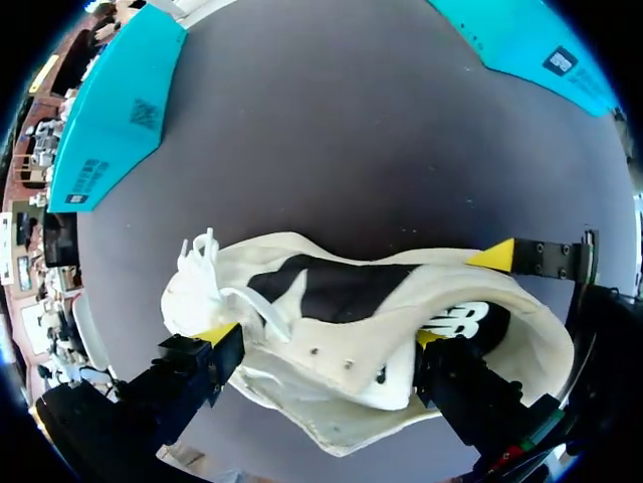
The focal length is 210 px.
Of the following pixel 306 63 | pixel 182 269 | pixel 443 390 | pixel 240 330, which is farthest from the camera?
pixel 306 63

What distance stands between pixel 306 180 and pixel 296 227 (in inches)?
1.53

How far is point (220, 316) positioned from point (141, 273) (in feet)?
0.769

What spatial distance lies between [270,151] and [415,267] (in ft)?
0.486

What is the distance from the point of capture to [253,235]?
179mm

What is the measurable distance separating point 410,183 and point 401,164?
0.055 ft

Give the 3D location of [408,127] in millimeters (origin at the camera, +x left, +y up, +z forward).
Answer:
(-73, 97, 143)

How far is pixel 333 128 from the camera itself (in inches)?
6.16

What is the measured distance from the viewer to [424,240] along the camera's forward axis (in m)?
0.150

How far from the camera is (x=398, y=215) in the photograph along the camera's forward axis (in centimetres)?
15.3

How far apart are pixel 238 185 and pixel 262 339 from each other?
13.6cm

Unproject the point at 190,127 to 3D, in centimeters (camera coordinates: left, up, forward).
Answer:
(15.1, 14.0, 18.7)

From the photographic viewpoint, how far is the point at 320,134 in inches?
6.26

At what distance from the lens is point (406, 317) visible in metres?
0.076

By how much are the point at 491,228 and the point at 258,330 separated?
0.618ft

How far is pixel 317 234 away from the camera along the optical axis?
167 millimetres

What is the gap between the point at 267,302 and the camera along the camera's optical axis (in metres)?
0.102

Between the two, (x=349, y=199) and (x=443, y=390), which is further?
(x=349, y=199)

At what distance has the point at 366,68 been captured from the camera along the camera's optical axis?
5.66 inches

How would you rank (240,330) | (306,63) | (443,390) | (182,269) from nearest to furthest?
(443,390), (240,330), (182,269), (306,63)

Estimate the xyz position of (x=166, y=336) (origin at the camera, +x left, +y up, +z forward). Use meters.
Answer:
(0.218, -0.128, 0.225)

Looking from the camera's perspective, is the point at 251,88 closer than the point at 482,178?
No

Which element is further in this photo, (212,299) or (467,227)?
(467,227)
